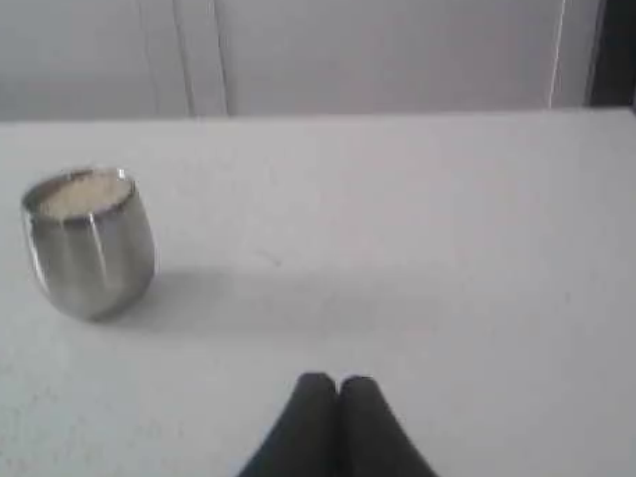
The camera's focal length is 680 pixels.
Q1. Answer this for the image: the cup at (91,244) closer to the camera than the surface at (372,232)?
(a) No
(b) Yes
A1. b

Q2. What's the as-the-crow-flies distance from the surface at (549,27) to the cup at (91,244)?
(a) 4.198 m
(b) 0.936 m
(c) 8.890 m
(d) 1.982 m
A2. b

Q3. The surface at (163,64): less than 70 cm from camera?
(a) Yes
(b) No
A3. b

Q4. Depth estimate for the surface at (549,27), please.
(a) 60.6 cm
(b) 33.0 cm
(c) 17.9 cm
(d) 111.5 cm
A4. d

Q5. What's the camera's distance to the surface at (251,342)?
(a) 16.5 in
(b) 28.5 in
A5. a

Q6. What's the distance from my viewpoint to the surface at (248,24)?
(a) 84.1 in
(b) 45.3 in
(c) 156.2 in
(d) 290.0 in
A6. b

